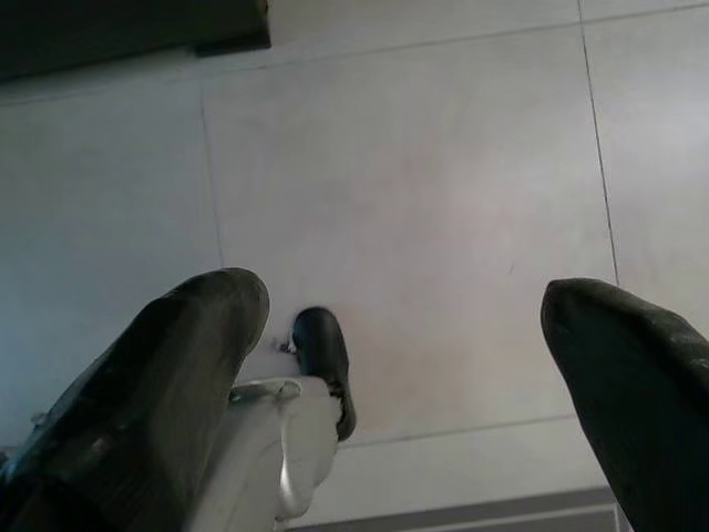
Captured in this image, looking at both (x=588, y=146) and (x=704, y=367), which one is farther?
(x=588, y=146)

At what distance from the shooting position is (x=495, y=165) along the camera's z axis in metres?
0.631

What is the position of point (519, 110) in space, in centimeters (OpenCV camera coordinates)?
(23.2, -21.1, 62.7)

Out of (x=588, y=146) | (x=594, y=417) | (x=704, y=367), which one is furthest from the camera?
(x=588, y=146)

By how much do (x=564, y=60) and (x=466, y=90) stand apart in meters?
0.139

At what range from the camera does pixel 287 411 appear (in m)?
0.280

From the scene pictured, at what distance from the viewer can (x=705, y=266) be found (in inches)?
24.45

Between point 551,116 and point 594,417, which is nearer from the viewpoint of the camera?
point 594,417

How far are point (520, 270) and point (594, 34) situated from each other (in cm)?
34.8

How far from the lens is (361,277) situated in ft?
2.106

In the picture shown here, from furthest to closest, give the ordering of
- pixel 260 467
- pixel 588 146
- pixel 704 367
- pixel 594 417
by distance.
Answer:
pixel 588 146
pixel 260 467
pixel 594 417
pixel 704 367

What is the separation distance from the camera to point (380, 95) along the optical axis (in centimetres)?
65.0

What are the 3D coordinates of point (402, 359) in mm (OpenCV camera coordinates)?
(70, 142, 645)

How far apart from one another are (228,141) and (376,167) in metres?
0.218

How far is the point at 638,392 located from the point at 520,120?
62.6cm

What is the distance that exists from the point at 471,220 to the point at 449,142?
114mm

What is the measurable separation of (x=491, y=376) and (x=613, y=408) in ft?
1.962

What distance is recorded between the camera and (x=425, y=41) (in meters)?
0.652

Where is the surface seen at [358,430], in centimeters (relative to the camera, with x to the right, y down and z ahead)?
(0.7, 24.8, 65.5)

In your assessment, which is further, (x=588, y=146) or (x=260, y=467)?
(x=588, y=146)

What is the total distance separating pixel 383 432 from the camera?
65.2 centimetres

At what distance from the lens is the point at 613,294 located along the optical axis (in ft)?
0.272

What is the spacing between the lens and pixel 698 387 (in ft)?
0.199
